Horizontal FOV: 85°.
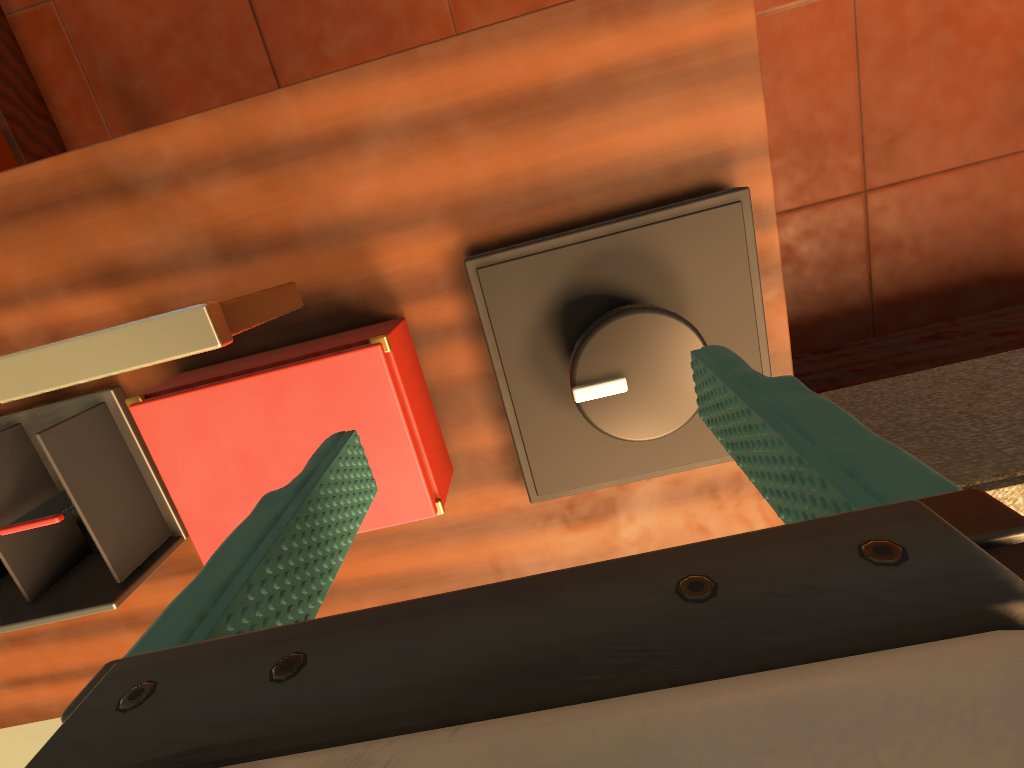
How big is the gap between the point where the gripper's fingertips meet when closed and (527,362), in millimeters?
208

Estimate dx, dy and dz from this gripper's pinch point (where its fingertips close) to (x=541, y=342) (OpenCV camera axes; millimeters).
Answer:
(16, -42, 201)

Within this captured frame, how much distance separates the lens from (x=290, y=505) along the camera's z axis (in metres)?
0.142

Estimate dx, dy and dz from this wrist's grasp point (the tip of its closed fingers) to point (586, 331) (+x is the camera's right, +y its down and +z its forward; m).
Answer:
(0.042, -0.046, 0.167)

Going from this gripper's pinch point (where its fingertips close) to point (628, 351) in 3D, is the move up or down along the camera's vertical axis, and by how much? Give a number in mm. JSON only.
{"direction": "up", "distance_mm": 33}

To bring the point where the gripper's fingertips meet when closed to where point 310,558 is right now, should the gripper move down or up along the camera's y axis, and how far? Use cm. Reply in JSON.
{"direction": "down", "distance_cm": 3.0}

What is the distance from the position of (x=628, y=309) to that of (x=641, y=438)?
8.5cm

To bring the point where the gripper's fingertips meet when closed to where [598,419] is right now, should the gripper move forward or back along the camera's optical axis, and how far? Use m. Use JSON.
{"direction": "forward", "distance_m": 0.176}

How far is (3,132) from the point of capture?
39.94 inches

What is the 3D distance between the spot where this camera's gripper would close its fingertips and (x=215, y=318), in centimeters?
14.8

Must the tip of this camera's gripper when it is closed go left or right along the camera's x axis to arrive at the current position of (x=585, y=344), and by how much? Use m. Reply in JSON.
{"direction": "right", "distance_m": 0.041}

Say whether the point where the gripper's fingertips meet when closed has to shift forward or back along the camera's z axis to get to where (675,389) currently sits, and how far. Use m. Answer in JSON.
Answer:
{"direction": "forward", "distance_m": 0.169}

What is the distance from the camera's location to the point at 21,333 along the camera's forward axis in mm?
422

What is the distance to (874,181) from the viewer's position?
1118 mm

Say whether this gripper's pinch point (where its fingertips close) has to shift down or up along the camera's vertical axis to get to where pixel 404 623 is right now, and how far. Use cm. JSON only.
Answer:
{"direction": "down", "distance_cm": 1.7}

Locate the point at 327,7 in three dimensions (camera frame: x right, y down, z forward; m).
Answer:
(-0.345, -0.703, 1.046)

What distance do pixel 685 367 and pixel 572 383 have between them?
0.232 ft

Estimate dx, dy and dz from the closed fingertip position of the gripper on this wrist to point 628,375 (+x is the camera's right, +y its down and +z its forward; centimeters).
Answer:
(6.8, -1.8, 16.7)

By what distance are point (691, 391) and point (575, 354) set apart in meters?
0.077

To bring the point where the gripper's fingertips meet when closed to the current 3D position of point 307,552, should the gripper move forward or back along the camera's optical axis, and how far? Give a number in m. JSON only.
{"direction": "back", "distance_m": 0.047}
